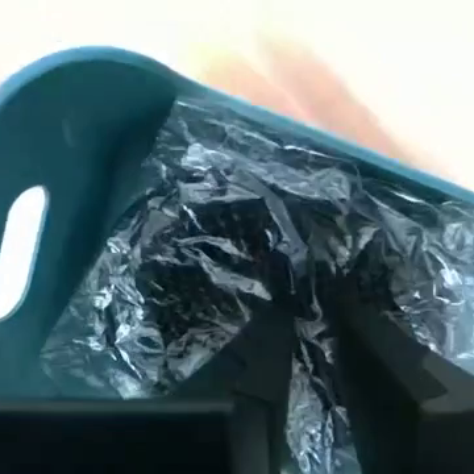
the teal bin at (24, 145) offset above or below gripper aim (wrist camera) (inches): up 1.7
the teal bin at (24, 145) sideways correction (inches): left 2.3
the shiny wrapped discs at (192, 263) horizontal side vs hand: left
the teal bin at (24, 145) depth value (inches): 3.3
